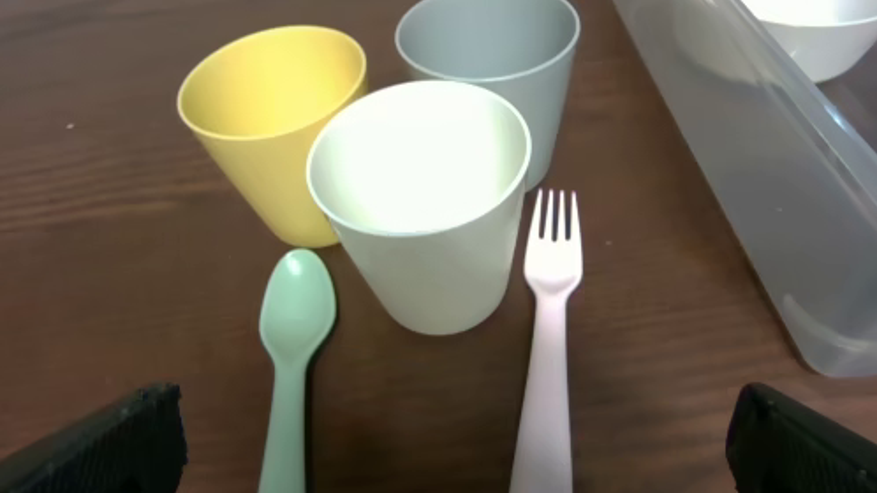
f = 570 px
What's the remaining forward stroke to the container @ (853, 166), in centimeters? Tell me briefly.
Around 8.3 centimeters to go.
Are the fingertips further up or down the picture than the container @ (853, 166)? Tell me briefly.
The fingertips are further down in the picture.
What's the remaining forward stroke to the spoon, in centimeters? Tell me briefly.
Around 13.3 centimeters to go.
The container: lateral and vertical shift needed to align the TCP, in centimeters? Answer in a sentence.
Shift 11.8 centimeters right and 1.2 centimeters up.
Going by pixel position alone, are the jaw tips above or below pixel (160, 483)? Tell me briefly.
The jaw tips appear above pixel (160, 483) in the picture.
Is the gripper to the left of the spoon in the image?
No.
